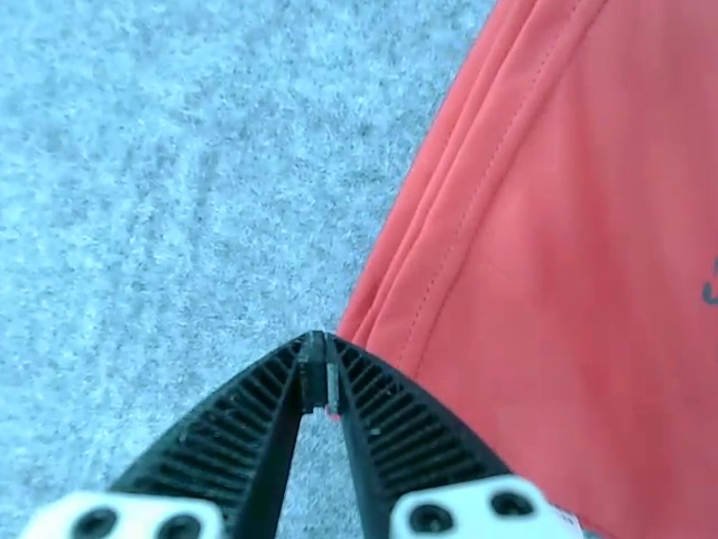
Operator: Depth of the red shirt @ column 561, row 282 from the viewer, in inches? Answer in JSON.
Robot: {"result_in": 5.7}
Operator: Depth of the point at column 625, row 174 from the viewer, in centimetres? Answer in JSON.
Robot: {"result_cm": 14.2}
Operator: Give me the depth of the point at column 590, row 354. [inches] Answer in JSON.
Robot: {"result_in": 5.8}
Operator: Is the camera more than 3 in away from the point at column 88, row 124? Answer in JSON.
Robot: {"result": true}
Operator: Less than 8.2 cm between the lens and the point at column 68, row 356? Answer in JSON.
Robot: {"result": false}
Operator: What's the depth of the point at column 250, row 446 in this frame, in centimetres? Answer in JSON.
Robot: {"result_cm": 9.1}
